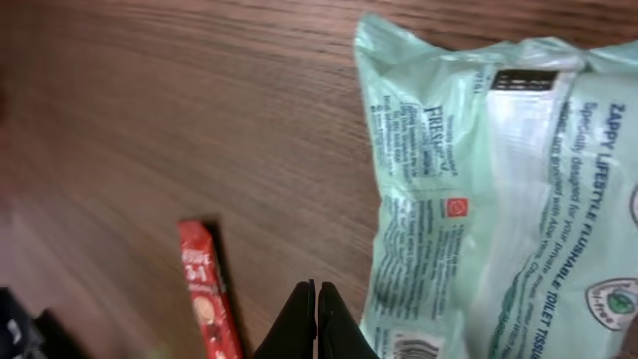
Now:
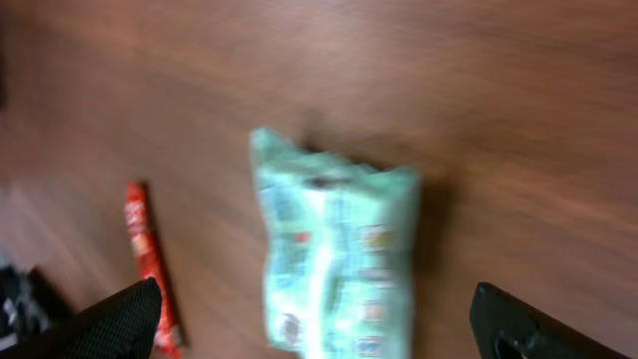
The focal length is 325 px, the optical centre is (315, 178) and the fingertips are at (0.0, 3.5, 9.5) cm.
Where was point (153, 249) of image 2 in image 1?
[226, 318]
